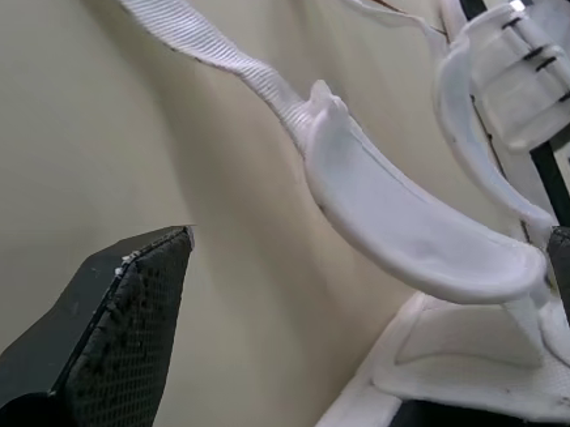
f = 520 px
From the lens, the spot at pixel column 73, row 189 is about 10.7 centimeters away.
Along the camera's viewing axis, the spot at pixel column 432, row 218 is 12.3 centimeters out.
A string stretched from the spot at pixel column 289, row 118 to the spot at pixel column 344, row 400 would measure 7.5 centimeters.
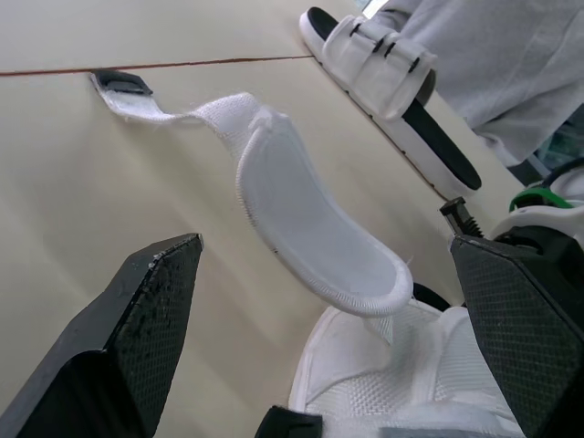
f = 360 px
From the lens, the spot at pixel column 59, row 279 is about 11.4 centimeters away.
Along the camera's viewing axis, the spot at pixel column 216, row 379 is 12.5 centimeters out.
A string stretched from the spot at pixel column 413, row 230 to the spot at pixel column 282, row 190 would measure 19.7 centimeters.
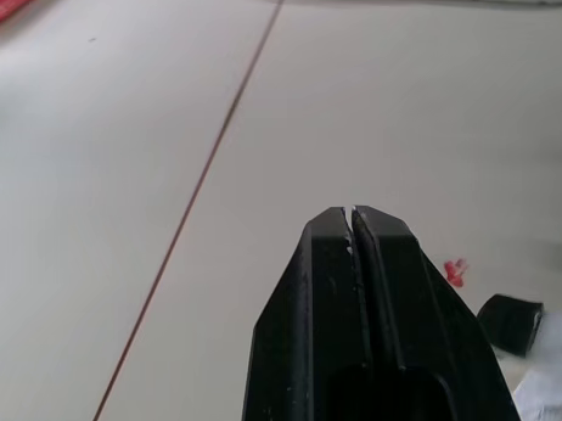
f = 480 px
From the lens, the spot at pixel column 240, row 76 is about 29.8 centimeters away.
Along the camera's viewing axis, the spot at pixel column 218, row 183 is 25.3 centimeters out.
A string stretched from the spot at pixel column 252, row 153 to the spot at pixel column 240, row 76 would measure 6.5 centimeters.
